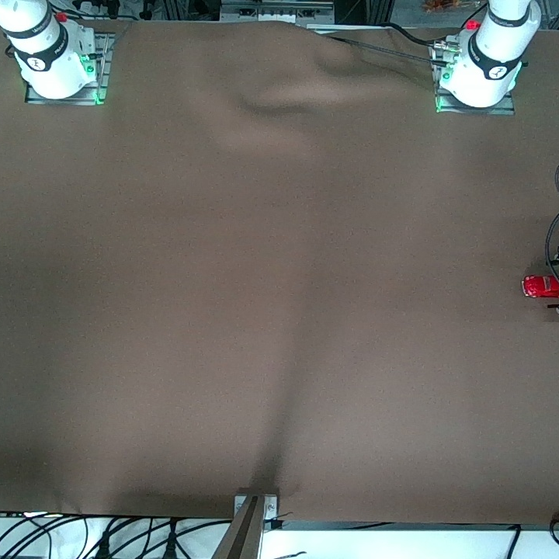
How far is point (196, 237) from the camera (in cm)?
114.1
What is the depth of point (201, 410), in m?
1.020
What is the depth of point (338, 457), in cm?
99.1
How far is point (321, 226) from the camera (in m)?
1.145
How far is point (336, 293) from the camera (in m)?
1.096
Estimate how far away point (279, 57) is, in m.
1.274
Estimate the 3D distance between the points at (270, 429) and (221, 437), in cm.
9.8
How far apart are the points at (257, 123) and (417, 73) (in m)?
0.430
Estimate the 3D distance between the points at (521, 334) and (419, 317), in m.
0.214
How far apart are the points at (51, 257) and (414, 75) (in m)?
0.980
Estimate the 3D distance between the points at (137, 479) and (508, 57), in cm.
117.4
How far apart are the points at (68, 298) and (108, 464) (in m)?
0.357
